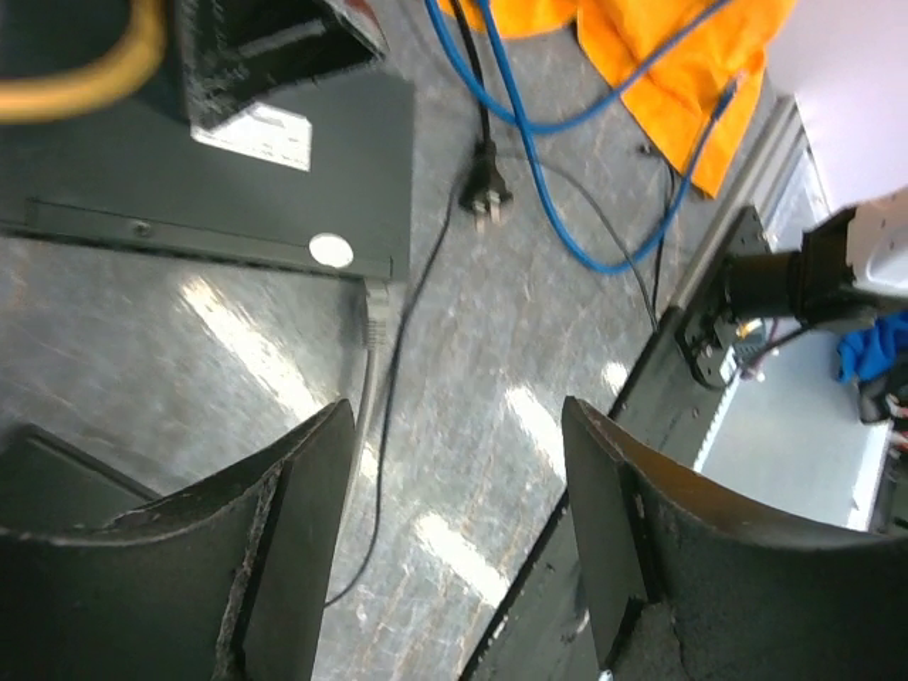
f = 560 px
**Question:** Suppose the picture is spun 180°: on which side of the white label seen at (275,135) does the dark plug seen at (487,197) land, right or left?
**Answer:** Left.

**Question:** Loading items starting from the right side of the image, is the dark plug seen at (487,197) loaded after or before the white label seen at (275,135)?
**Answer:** Before.

